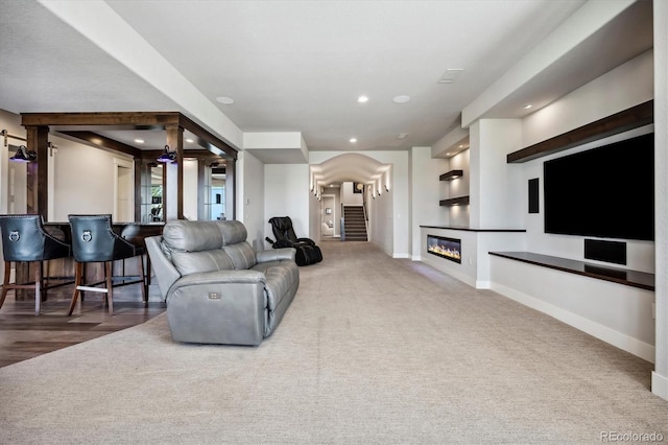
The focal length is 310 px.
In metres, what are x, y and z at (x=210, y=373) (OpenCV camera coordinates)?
(-0.80, 0.98, 2.04)

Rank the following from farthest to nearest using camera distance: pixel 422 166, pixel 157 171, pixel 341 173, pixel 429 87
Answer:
pixel 341 173 → pixel 157 171 → pixel 422 166 → pixel 429 87

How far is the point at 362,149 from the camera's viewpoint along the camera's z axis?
809cm

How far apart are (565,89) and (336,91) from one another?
2708 millimetres

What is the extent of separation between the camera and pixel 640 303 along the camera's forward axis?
91.1 inches

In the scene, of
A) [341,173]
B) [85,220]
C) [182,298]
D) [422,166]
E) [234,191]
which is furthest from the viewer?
[341,173]

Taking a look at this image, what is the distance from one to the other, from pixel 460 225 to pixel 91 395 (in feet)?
21.4

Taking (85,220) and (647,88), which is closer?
(647,88)

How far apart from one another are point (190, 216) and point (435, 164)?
6.57m

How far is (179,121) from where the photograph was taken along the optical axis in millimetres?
4180

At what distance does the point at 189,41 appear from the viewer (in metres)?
3.07

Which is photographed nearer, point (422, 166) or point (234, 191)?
point (234, 191)

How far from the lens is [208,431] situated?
1485 millimetres

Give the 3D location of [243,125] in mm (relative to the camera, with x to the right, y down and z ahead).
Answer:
(-1709, -1828, 5949)

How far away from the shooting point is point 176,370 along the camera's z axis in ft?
6.87

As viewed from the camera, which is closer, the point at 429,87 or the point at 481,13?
the point at 481,13

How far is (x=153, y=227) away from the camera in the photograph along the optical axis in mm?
4215

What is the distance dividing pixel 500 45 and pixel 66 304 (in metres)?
5.71

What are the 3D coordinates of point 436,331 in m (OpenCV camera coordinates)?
(0.92, 0.97, 2.80)

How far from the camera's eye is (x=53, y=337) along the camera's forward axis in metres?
2.71

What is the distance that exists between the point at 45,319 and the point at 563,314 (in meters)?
5.22

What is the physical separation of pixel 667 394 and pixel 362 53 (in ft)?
11.5

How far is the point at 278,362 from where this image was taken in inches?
86.3
